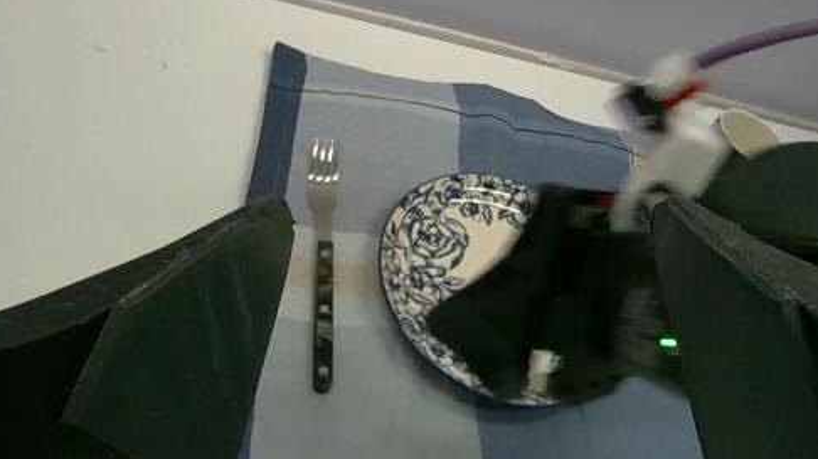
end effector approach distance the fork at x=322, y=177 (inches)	9.4
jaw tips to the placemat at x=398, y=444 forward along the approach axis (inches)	1.2
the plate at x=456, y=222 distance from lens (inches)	22.5
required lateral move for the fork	left
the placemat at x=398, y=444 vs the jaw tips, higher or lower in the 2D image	lower
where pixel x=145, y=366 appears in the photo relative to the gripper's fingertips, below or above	below
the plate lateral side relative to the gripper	left
